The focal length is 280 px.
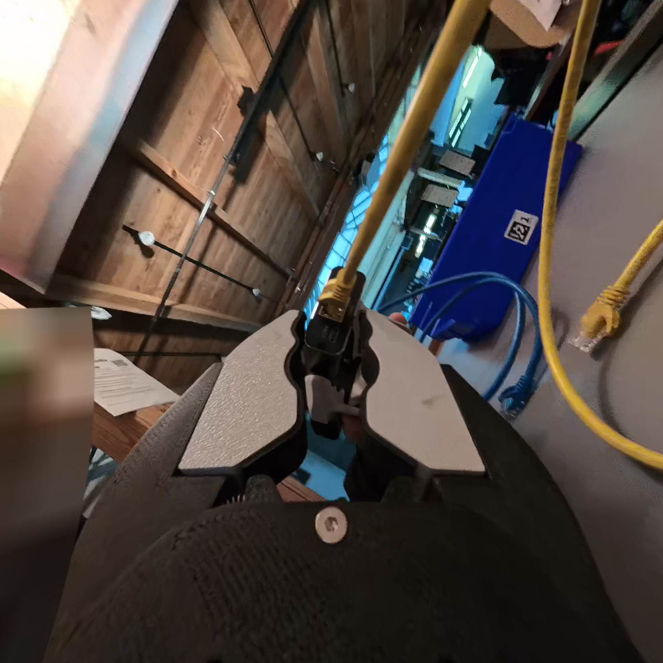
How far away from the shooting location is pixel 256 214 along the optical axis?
411.1 cm

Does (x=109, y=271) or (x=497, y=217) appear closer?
(x=497, y=217)

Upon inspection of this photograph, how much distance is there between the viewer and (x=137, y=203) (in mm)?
2555

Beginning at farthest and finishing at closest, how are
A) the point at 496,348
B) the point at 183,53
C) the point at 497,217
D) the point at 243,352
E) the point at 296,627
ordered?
1. the point at 183,53
2. the point at 497,217
3. the point at 496,348
4. the point at 243,352
5. the point at 296,627

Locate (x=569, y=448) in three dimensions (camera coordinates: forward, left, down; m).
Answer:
(0.152, -0.131, 0.064)

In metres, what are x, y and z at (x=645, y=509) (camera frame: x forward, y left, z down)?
(0.104, -0.118, 0.067)

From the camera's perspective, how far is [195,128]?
273.1cm

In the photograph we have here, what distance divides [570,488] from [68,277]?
3.11 metres

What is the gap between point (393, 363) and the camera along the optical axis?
9.4 cm

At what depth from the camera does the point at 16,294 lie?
1.89 metres

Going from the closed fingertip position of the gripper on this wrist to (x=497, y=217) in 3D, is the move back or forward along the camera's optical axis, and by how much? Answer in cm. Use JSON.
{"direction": "forward", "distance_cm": 22.1}

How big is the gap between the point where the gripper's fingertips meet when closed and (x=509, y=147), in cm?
40.3

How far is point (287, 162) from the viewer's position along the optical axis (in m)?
3.88

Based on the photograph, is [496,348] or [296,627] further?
[496,348]

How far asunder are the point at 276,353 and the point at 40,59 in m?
2.24

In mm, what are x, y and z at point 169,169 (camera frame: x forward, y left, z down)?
(2397, 1400, -1397)

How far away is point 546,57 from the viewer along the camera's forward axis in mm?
3008

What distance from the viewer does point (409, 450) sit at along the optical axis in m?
0.07

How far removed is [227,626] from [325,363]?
0.12 meters

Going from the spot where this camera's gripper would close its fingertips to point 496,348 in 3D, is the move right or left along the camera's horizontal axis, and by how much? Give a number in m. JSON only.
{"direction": "right", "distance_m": 0.197}

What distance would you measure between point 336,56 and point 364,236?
5.76 meters

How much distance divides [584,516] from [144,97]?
3310 mm

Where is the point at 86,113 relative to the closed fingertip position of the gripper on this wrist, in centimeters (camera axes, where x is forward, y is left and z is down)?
(116.9, 115.7, -102.0)

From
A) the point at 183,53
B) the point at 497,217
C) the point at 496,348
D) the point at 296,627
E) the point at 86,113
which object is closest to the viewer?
the point at 296,627

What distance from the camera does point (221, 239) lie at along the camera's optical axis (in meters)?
3.71

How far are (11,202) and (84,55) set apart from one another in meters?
0.84

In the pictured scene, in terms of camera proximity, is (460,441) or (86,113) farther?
(86,113)
